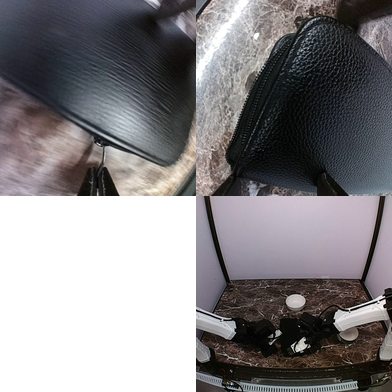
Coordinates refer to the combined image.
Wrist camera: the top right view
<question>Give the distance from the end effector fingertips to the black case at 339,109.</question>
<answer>Around 2.4 inches.</answer>
